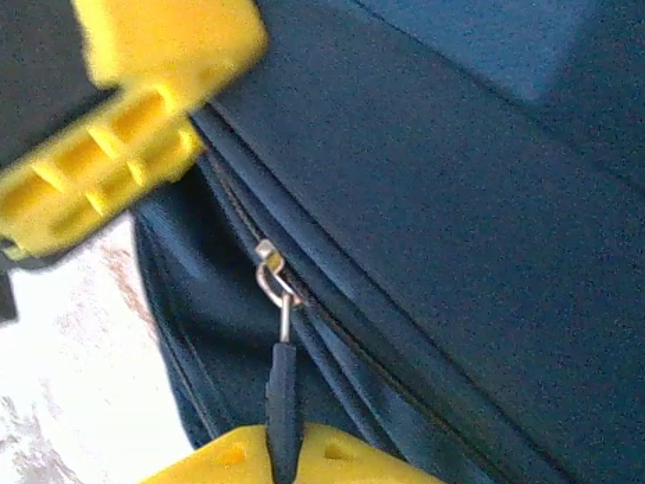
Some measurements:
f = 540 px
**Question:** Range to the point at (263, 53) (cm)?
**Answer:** 11.3

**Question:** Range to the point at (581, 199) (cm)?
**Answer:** 8.9

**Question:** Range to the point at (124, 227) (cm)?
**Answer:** 27.3

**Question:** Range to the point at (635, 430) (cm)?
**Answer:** 8.6

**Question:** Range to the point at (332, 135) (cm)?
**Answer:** 10.4

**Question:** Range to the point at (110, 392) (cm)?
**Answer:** 27.9

